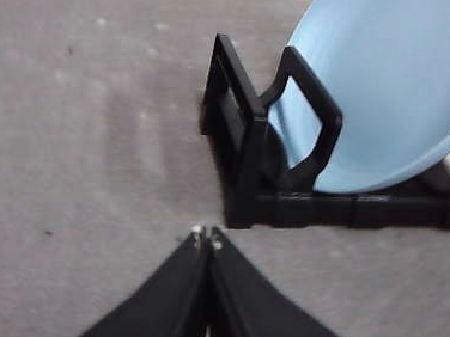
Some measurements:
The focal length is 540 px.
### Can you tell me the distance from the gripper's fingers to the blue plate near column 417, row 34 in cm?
Around 28.0 cm to the blue plate.

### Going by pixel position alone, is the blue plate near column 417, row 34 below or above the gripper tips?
In the photo, the blue plate near column 417, row 34 is above the gripper tips.

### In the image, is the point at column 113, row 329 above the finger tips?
No.

